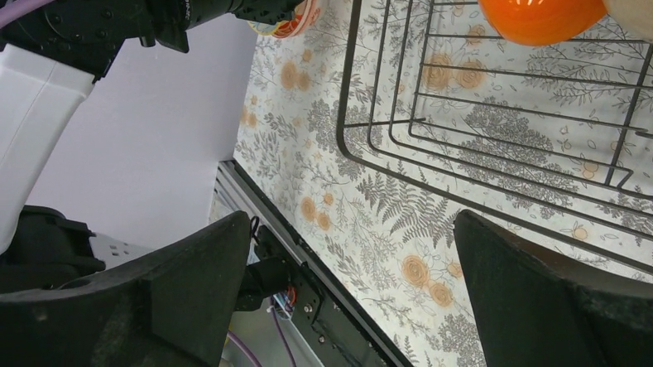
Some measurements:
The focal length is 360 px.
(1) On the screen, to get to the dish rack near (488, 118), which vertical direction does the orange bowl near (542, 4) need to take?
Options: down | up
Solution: down
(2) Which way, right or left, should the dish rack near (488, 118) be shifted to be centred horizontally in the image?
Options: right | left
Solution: left
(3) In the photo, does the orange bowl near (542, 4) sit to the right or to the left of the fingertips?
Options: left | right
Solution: right
